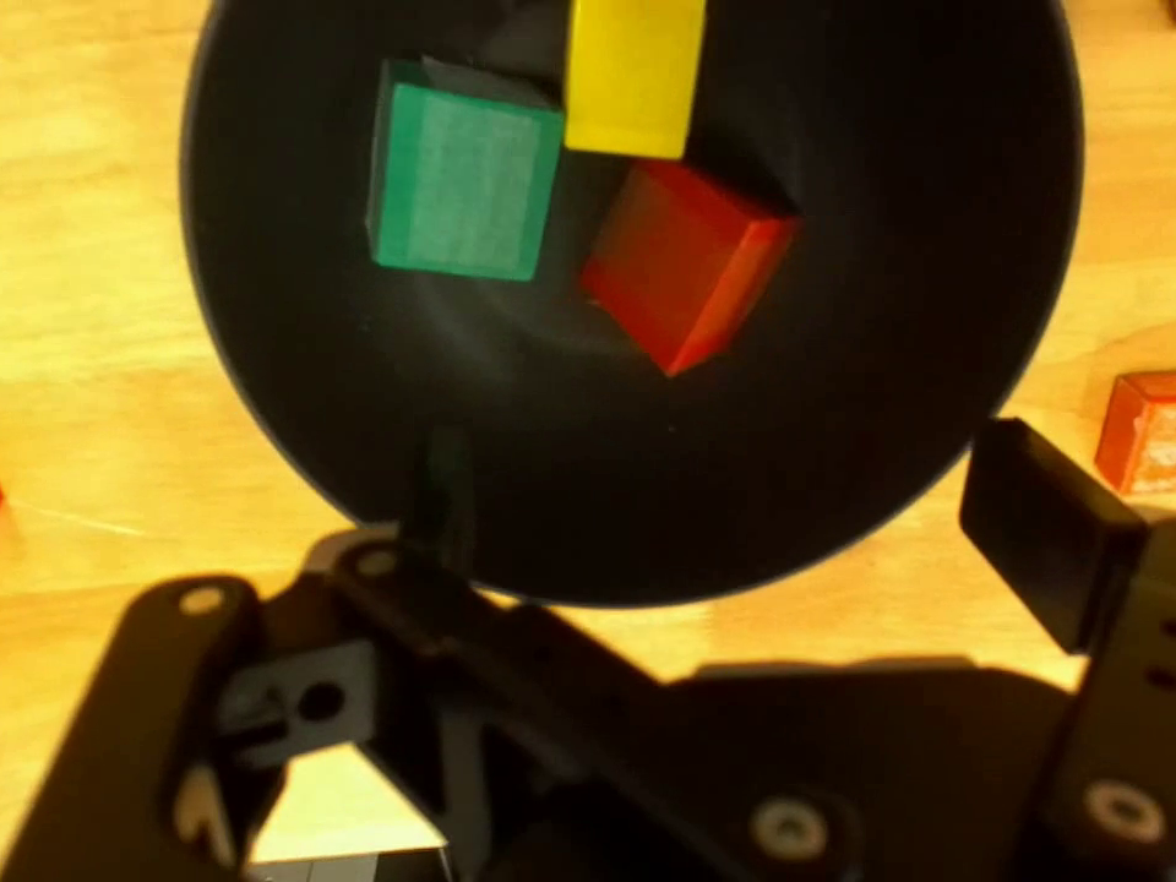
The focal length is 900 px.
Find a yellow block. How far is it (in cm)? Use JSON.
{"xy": [635, 74], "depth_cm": 18.8}
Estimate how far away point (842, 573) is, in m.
0.283
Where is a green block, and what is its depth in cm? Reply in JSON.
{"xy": [468, 178], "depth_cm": 19.5}
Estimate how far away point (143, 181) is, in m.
0.230
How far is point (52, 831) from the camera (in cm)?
7.2
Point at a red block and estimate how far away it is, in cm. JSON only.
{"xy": [684, 265], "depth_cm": 21.5}
